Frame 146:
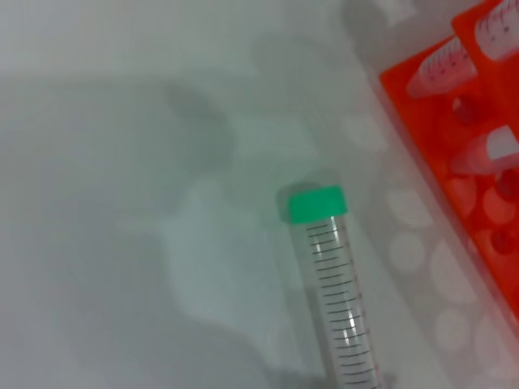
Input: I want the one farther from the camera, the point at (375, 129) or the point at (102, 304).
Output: The point at (375, 129).
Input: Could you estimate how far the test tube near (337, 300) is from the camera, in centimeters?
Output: 17.7cm.
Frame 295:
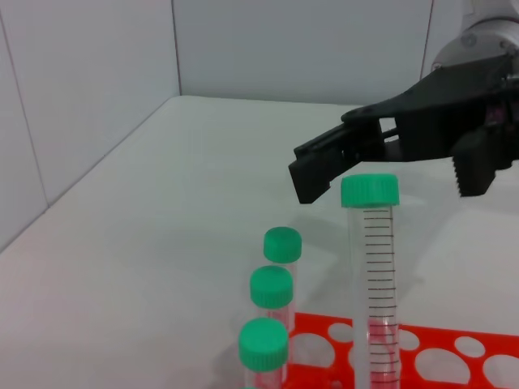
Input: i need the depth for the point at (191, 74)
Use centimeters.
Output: 78.7cm.
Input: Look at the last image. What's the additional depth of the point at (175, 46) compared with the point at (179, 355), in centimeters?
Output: 42.2cm.
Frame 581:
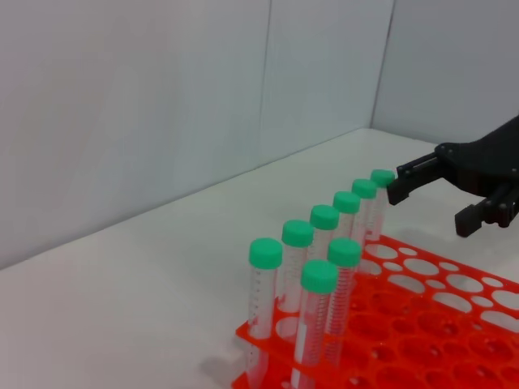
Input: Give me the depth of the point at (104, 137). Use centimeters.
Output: 50.3cm.
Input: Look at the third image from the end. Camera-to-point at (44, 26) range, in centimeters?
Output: 16.8cm.
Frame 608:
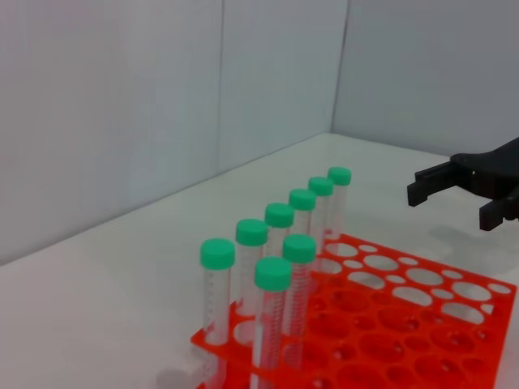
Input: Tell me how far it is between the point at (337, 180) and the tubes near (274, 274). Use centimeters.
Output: 17.7cm.
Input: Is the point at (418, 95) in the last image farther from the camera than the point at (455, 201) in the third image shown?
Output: Yes.
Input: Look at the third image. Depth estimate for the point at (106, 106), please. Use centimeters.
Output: 49.2cm.
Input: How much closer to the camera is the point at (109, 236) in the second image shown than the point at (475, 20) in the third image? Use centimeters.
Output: 38.6cm.
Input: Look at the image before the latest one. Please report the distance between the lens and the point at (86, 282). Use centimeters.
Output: 44.0cm.
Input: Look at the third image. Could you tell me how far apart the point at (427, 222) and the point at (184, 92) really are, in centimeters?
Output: 33.5cm.
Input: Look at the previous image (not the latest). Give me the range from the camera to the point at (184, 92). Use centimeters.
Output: 56.7cm.
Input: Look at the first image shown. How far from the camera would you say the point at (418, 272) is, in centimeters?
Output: 19.5cm.
